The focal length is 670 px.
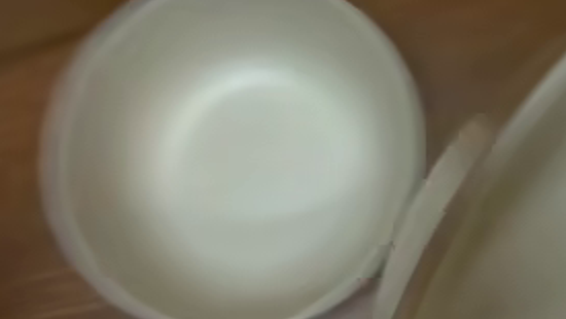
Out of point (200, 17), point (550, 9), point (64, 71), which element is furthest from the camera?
point (64, 71)

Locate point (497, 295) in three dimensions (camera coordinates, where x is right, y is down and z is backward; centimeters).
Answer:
(4.2, 2.7, -12.6)

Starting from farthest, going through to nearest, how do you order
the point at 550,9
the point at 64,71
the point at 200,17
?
1. the point at 64,71
2. the point at 550,9
3. the point at 200,17

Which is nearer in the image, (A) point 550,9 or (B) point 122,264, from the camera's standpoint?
(B) point 122,264

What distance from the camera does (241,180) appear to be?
37.2cm

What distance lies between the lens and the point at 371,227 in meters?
0.351

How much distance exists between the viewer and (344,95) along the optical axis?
35.7 cm

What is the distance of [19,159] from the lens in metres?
0.400

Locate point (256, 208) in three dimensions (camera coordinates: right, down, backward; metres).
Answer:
(-0.014, 0.027, -0.367)

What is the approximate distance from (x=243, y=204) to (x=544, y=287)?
0.251m

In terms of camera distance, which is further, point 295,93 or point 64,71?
point 64,71

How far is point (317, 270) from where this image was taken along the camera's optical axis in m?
0.353

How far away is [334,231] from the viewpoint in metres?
0.356

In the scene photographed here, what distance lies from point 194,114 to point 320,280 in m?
0.112

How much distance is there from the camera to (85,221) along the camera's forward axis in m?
0.323

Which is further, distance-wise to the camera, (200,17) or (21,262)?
(21,262)

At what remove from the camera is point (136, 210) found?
0.353 m

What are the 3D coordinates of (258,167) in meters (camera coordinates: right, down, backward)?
(-0.012, 0.005, -0.372)

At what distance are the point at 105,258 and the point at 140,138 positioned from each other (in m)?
0.065

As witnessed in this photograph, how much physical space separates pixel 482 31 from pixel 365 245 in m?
0.137

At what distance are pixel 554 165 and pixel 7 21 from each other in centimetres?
32.5

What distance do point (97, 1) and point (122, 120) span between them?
0.074 meters

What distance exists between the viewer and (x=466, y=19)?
37.0 cm
